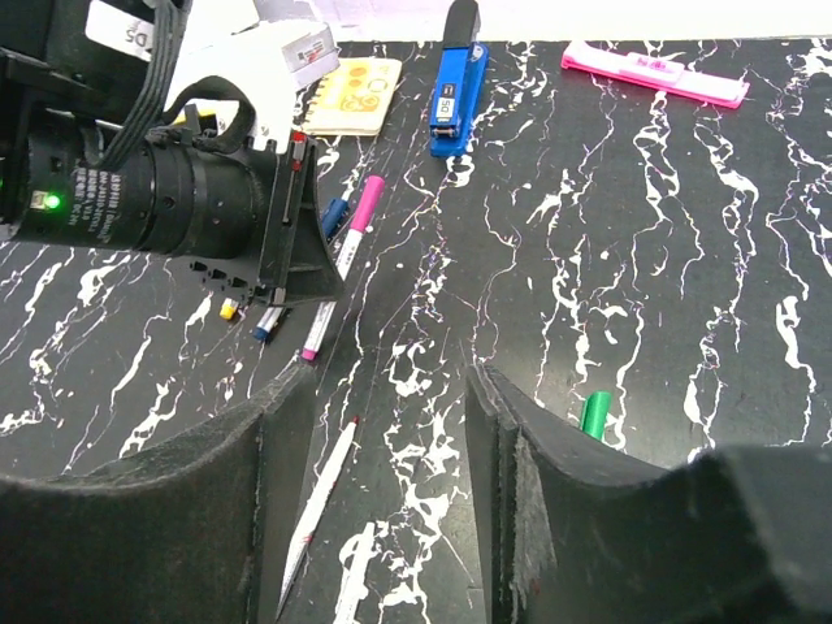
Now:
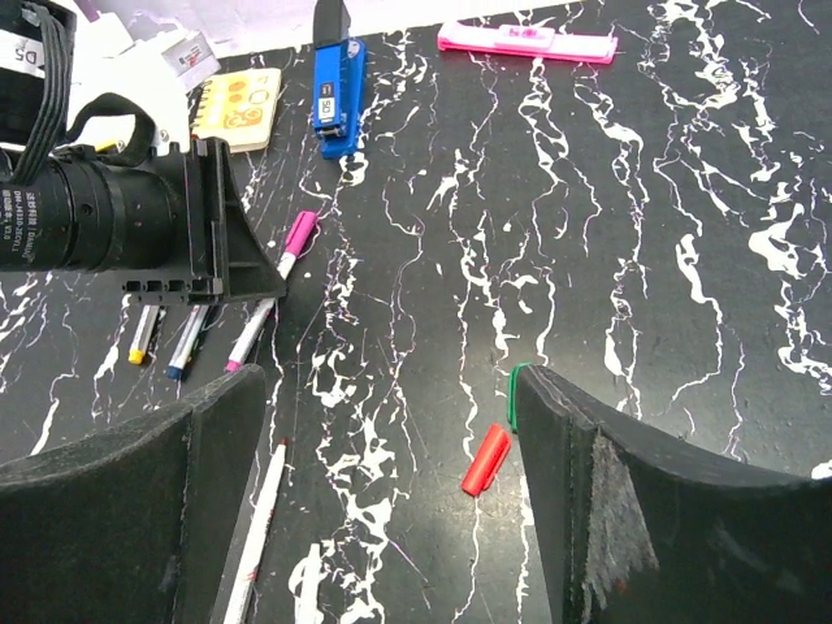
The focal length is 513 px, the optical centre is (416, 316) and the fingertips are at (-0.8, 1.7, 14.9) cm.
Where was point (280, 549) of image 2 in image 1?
[335, 520]
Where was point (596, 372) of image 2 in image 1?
[673, 415]
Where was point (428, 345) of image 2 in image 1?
[508, 355]
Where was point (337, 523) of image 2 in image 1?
[394, 507]
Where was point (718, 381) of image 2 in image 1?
[800, 449]
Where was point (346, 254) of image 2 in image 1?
[440, 252]
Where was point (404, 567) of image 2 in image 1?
[453, 563]
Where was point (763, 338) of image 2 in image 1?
out of view
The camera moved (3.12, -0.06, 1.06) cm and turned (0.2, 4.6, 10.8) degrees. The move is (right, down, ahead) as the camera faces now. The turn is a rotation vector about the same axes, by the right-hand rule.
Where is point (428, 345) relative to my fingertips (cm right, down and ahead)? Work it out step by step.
Same point in image 1: (508, 355)
Lens distortion: small
Corrected for the turn = (508, 355) rotated by (-0.2, -4.6, -10.8) degrees = (472, 342)
Shift in x = 472 - 428 = 44 px
Pixels from centre = 472 - 416 = 56 px
Depth = (focal length · move right - pixels from centre · move ahead) / shift = (513 · 3.12 - 56 · 1.06) / 44 = (1600.56 - 59.36) / 44 = 1541.2 / 44 = 35.0 cm
Right of the camera = (x - centre x) · depth / focal length = (428 - 416) · 35.0 / 513 = 0.8 cm
Down from the camera = (y - centre y) · depth / focal length = (345 - 316) · 35.0 / 513 = 2.0 cm
From the fingertips = (right, down, depth) - fingertips = (0.8, 2.0, 35.0) - (-0.8, 1.7, 14.9) = (1.6, 0.3, 20.1) cm
Would the fingertips close on that exact spot? no
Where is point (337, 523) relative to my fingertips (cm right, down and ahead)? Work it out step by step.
Same point in image 1: (394, 507)
Lens distortion: small
Corrected for the turn = (394, 507) rotated by (-0.2, -4.6, -10.8) degrees = (389, 514)
Shift in x = 389 - 337 = 52 px
Pixels from centre = 389 - 416 = -27 px
Depth = (focal length · move right - pixels from centre · move ahead) / shift = (513 · 3.12 - (-27) · 1.06) / 52 = (1600.56 - (-28.62)) / 52 = 1629.18 / 52 = 31.3 cm
Right of the camera = (x - centre x) · depth / focal length = (337 - 416) · 31.3 / 513 = -4.8 cm
Down from the camera = (y - centre y) · depth / focal length = (523 - 316) · 31.3 / 513 = 12.6 cm
From the fingertips = (right, down, depth) - fingertips = (-4.8, 12.6, 31.3) - (-0.8, 1.7, 14.9) = (-4.0, 10.9, 16.4) cm
Would the fingertips close on that exact spot? no
